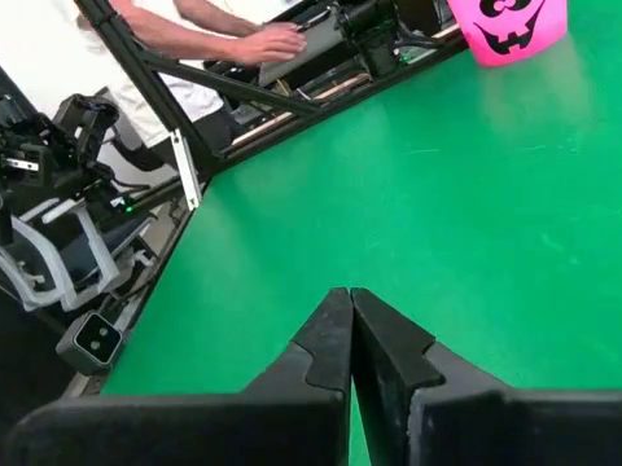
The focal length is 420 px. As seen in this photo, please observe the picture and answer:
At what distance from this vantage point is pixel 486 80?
528mm

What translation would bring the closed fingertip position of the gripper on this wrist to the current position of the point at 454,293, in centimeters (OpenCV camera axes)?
(8.5, 2.2, 17.4)

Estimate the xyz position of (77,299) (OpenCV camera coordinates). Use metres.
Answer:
(-1.044, 0.298, 1.873)

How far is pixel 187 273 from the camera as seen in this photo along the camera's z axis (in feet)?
1.70

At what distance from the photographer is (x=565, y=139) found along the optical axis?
1.164 ft

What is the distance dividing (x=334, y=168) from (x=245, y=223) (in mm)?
137

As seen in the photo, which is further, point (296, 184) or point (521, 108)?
point (296, 184)

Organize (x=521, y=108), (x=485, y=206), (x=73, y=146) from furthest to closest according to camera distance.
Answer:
1. (x=73, y=146)
2. (x=521, y=108)
3. (x=485, y=206)

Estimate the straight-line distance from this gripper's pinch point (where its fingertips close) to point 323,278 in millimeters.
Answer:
262

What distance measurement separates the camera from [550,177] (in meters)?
0.33

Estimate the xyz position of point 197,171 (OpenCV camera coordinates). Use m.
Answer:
(-0.212, -0.115, 0.786)

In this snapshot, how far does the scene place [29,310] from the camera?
193.5 centimetres

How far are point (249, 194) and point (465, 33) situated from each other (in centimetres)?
37.0

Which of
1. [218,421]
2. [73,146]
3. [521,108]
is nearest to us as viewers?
[218,421]

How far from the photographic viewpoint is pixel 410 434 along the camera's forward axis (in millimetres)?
61

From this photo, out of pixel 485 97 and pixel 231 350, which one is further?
pixel 485 97

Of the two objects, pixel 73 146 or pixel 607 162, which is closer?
pixel 607 162

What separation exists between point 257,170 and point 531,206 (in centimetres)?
47.6

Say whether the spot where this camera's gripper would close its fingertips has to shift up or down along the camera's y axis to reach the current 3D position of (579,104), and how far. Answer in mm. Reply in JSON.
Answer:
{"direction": "up", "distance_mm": 139}

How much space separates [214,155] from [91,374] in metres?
0.47

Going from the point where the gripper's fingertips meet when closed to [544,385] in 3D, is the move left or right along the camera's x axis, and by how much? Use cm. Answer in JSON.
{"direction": "right", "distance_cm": 10.6}

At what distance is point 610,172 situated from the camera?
29.8cm

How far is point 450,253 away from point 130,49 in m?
0.62

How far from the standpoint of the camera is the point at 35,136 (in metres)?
0.75

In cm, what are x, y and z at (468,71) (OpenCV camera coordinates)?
(22.0, -22.5, 58.1)

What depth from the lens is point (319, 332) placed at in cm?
7.8

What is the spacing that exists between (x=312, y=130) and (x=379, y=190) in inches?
12.68
